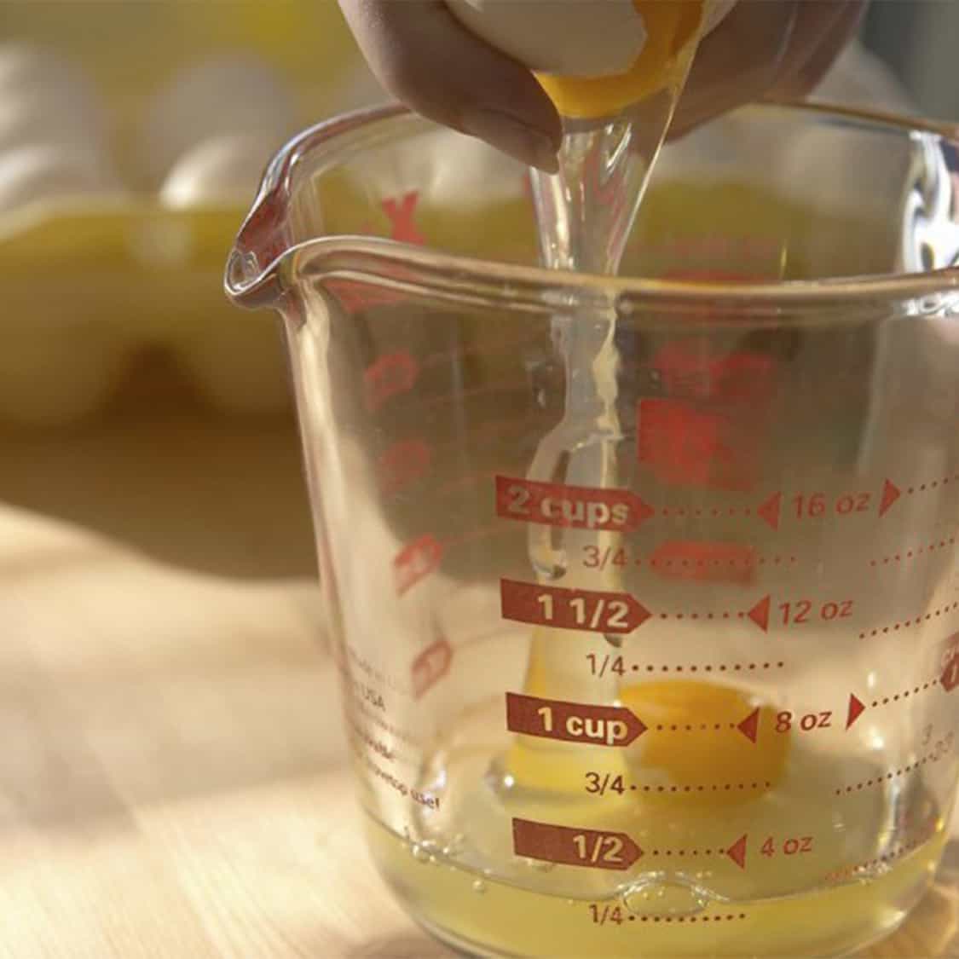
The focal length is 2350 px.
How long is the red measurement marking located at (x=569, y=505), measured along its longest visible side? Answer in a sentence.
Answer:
The overall length of the red measurement marking located at (x=569, y=505) works out to 2.5 cm.
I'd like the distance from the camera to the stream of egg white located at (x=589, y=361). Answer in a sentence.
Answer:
The distance from the camera to the stream of egg white located at (x=589, y=361) is 39.4 cm.
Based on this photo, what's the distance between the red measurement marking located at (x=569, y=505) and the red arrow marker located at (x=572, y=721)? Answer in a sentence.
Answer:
The distance of the red measurement marking located at (x=569, y=505) from the red arrow marker located at (x=572, y=721) is about 3.9 cm.
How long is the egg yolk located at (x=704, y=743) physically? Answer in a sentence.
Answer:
The length of the egg yolk located at (x=704, y=743) is about 3.1 cm.
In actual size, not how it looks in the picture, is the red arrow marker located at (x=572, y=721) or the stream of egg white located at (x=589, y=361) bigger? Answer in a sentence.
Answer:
In reality, between the red arrow marker located at (x=572, y=721) and the stream of egg white located at (x=589, y=361), the bigger object is the stream of egg white.
